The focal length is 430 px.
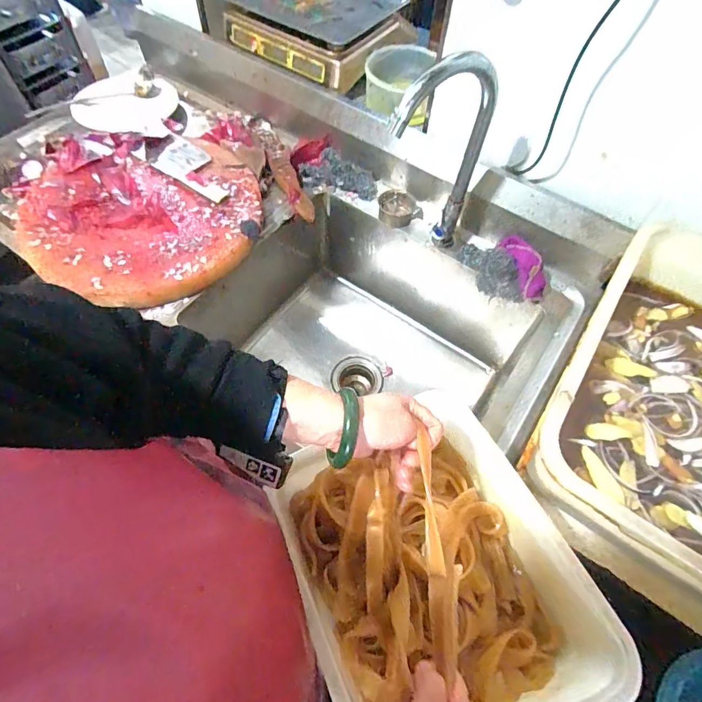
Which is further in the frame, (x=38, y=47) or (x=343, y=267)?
(x=38, y=47)

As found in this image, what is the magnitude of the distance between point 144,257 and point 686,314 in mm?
863

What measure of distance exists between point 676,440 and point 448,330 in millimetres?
507

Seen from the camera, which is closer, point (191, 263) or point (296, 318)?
point (191, 263)

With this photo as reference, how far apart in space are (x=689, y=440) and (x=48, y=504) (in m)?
0.666

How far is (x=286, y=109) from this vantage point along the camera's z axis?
91.9 centimetres

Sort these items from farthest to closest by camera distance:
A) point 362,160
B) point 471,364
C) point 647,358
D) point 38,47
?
point 38,47 > point 471,364 > point 362,160 > point 647,358

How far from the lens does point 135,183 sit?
80.7 cm

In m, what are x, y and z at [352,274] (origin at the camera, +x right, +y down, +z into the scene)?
(0.005, -0.185, 1.025)

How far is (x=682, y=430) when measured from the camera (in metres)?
0.546

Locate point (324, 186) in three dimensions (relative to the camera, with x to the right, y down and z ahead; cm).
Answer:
(-5.4, -33.9, 88.0)

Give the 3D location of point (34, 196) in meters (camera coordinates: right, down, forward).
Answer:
(-0.584, -0.284, 0.787)

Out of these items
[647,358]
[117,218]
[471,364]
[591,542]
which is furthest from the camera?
[471,364]

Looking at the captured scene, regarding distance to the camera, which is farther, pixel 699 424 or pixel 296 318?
pixel 296 318

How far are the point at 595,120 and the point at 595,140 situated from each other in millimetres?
29

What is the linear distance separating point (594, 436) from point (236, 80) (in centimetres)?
98.4

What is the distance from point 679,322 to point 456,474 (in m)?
0.420

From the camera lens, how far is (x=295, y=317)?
102.0 centimetres

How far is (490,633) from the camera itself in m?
0.446

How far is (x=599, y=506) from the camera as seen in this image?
407mm

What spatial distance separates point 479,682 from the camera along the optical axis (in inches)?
16.72

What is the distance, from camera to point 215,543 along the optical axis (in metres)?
0.323

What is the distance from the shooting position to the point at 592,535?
20.31 inches
